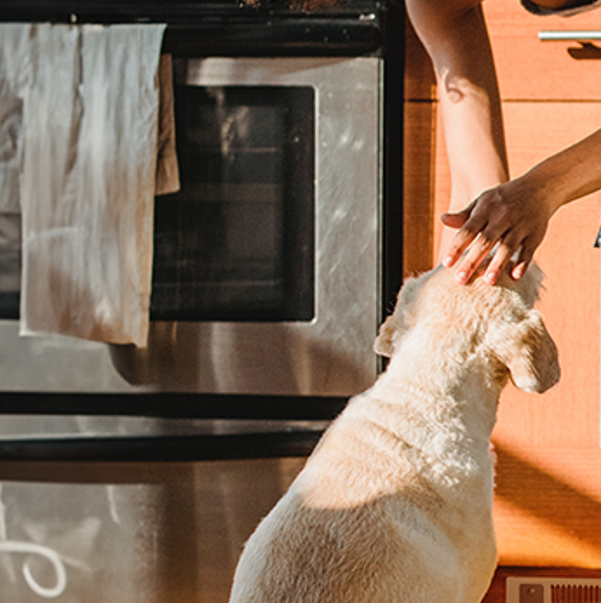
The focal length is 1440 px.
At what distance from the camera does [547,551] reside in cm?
242

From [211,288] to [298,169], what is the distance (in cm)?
24

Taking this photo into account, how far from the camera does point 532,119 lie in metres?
2.40

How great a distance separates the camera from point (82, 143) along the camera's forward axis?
2.37m

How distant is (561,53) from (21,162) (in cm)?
91

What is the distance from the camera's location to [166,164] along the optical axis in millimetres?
2390

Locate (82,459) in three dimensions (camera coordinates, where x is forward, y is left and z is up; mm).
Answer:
(2413, 363, -264)

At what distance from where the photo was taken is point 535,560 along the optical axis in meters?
2.42

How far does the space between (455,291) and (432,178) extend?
0.89 meters

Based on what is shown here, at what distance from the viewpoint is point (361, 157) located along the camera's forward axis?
239 centimetres

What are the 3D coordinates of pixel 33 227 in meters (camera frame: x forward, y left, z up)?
(2.38, 0.43, 0.12)

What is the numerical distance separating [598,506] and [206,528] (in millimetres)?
662

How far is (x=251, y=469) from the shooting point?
2.39 m

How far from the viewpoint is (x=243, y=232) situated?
2398mm

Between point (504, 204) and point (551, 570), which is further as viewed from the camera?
point (551, 570)

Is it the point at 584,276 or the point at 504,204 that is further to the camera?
the point at 584,276

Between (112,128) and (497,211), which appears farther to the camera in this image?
(112,128)

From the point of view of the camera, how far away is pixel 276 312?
2398mm

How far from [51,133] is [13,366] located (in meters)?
0.39

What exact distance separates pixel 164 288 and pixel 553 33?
0.76 metres

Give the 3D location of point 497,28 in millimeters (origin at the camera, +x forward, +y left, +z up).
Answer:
(2395, -326, 450)
